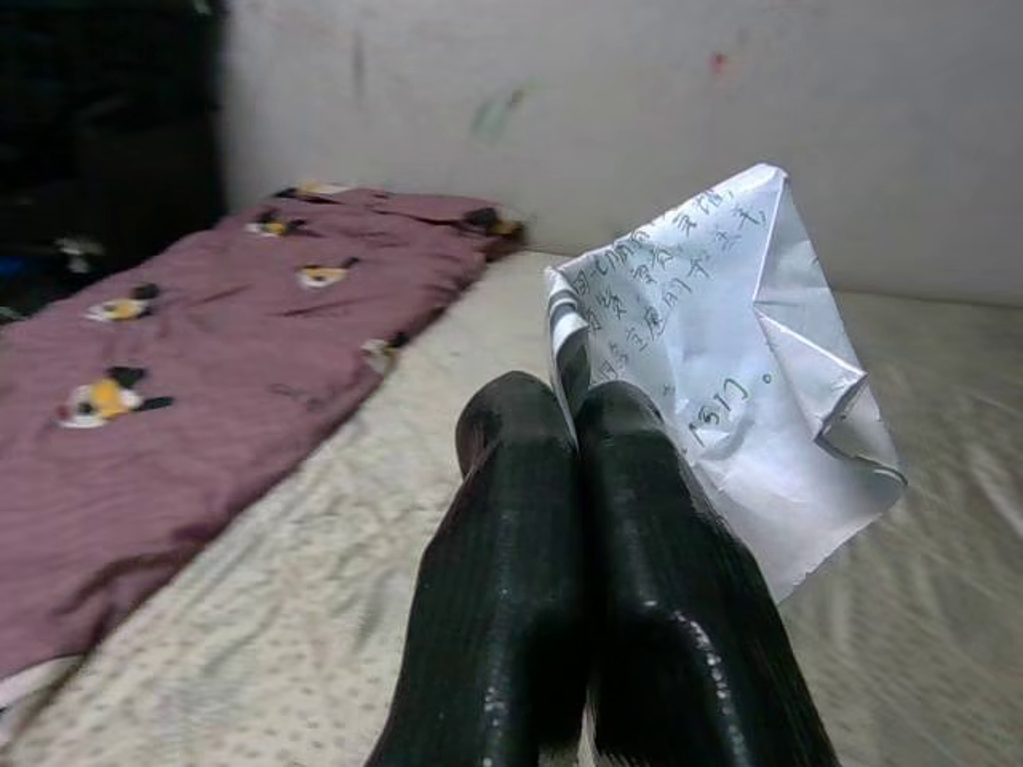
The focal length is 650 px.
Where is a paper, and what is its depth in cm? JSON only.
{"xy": [705, 307], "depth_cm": 12.7}
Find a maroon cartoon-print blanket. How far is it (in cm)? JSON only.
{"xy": [165, 392], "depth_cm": 83.2}
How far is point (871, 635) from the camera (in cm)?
55.5
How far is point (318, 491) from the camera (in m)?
0.702
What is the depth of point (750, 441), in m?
0.120
